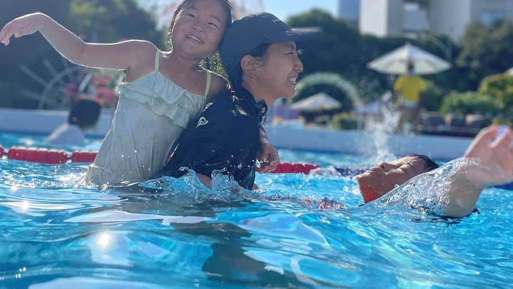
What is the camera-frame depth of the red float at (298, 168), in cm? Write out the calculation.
Edges: (276, 167), (319, 168)
Actual size parallel to the image plane: about 31.9 cm
Size in pixels = sqrt((319 - 276)^2 + (168 - 167)^2) = 43 px
Focal length: about 580 px
Depth = focal length * actual size / size in pixels = 580 * 31.9 / 43 = 430.3 cm
